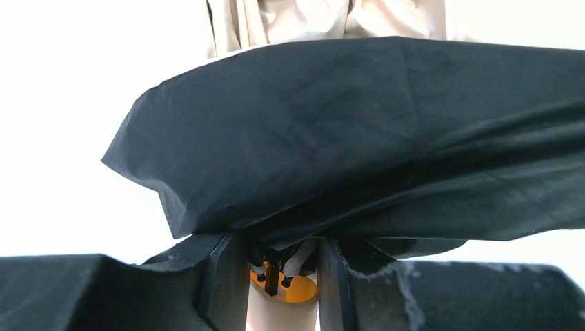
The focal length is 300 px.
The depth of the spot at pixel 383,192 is 112 mm.
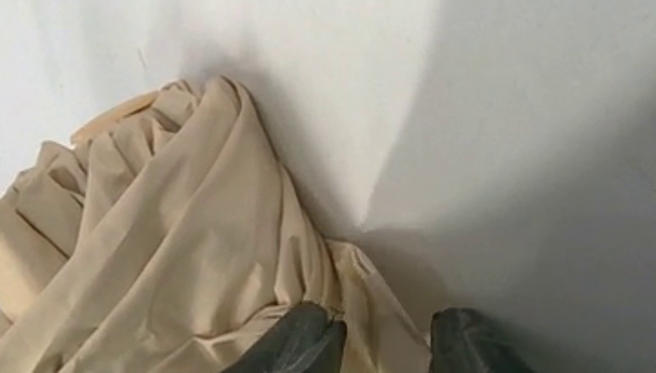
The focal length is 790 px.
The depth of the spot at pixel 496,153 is 116 mm.
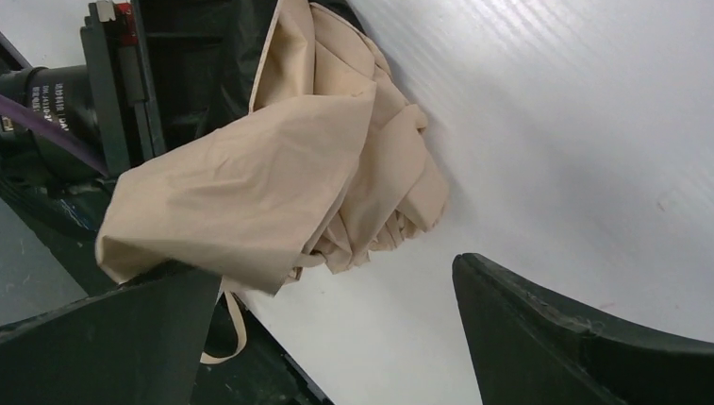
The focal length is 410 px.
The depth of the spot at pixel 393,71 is 238 mm.
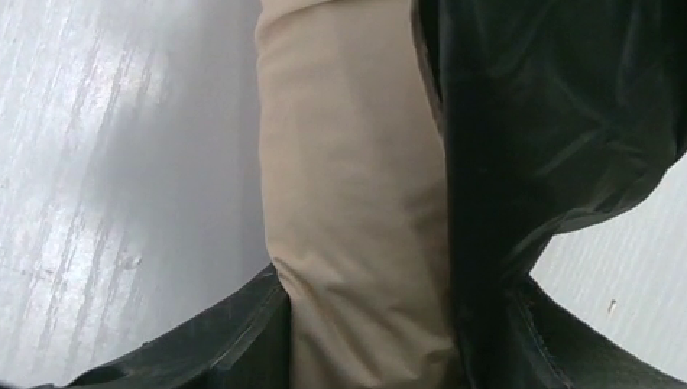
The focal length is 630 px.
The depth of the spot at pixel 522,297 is 107 mm.
